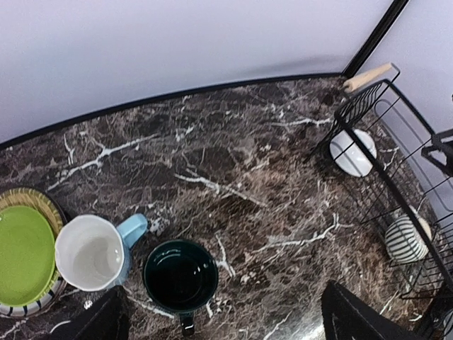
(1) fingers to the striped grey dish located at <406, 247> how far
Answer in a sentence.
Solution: The striped grey dish located at <406, 247> lies roughly 438 mm from the fingertips.
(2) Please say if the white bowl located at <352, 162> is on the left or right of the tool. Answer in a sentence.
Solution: Relative to my fingers, the white bowl located at <352, 162> is on my right.
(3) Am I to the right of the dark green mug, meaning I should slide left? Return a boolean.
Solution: True
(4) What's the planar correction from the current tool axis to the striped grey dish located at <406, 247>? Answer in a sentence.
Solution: The sideways and vertical offset from the gripper's axis to the striped grey dish located at <406, 247> is 345 mm right and 185 mm down.
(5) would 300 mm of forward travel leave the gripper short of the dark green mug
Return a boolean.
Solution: False
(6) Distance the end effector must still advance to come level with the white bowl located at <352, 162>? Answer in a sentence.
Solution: The forward offset of the white bowl located at <352, 162> from the gripper's fingertips along the tool axis is 343 mm.
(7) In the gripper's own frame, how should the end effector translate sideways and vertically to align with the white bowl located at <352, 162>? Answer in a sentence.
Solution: The sideways and vertical offset from the gripper's axis to the white bowl located at <352, 162> is 259 mm right and 74 mm down.
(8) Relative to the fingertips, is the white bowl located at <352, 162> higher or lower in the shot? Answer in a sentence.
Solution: The white bowl located at <352, 162> is higher in the shot.
